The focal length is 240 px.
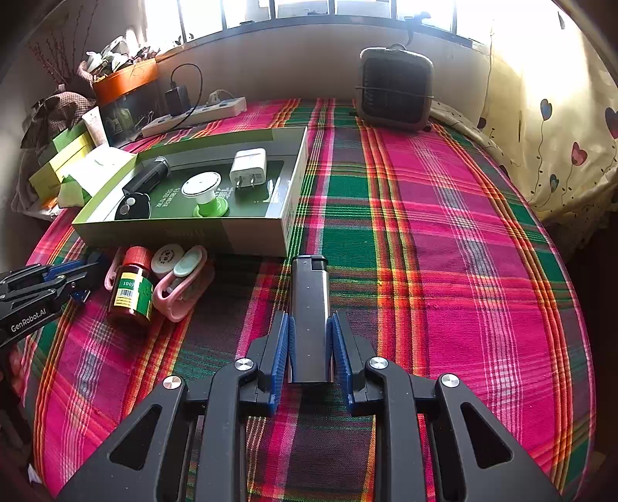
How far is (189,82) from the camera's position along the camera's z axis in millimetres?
480

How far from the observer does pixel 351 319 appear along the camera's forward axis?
0.429 feet

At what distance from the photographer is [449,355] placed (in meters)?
0.111

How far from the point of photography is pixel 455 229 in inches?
6.79

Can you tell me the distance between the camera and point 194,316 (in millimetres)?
136

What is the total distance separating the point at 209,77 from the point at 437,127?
0.586m

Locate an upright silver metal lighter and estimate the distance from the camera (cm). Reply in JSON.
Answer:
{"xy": [310, 321], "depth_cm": 11.9}

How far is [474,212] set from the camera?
0.188 metres

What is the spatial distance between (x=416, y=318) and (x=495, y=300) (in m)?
0.069

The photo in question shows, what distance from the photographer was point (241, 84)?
481 millimetres

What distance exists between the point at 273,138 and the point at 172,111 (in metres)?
0.373

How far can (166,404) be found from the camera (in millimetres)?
52

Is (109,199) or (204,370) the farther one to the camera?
(109,199)

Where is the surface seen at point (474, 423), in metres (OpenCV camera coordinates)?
(0.050, 0.049, 0.045)

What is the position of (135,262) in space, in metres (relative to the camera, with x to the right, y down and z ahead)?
(-0.117, 0.002, 0.131)

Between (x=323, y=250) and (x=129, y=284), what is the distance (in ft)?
0.434

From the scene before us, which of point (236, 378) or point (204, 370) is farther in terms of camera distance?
point (204, 370)

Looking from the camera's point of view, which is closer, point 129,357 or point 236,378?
point 236,378
